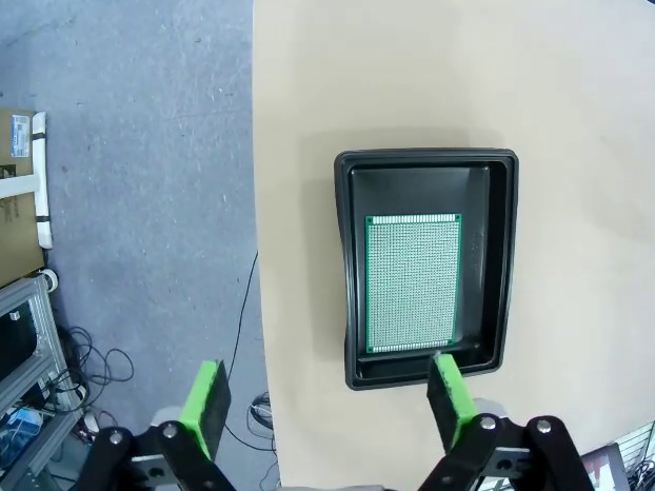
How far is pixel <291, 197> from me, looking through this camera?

In this image, the depth of pixel <291, 197> is roughly 0.28 metres.

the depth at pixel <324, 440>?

From the lens, pixel <324, 440> is about 0.33 metres away.

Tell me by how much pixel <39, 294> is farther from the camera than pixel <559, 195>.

The extra depth of pixel <39, 294> over pixel <559, 195> is 0.81 metres.

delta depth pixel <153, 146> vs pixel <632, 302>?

With pixel <632, 302> set to zero depth, pixel <153, 146> sits at 0.77 metres.

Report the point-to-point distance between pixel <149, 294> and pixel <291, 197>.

The direct distance between pixel <149, 294> and pixel <291, 197> works out to 1.15 metres.

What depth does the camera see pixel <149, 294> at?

From where the picture was taken, pixel <149, 294> is about 1.24 metres away.

